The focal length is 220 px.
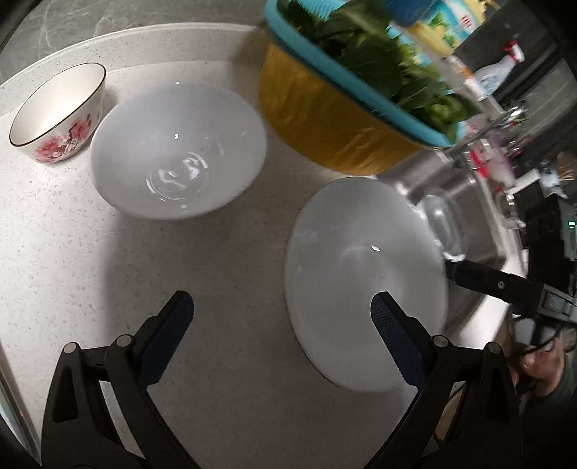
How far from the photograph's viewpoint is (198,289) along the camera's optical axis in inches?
5.51

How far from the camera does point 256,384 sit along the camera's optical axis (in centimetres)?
12.5

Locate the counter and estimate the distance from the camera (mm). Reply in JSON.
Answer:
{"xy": [224, 361], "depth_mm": 126}

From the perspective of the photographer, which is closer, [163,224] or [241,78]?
[163,224]

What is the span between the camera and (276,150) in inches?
7.89

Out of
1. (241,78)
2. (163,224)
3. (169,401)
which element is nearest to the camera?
(169,401)

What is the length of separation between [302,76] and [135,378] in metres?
0.19

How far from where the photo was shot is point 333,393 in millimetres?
135

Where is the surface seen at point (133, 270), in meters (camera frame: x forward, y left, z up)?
(0.129, 0.103, -0.022)

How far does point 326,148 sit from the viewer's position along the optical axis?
0.18 m

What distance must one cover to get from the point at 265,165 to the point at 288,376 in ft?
0.56

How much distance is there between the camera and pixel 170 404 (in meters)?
0.10

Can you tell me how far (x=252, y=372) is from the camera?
0.13 m

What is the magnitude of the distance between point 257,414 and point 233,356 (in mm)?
46

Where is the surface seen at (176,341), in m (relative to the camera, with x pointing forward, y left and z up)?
(0.082, 0.046, -0.045)

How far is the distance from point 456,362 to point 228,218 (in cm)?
16.3

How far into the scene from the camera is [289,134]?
7.62 inches

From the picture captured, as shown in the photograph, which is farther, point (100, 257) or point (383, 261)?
point (383, 261)
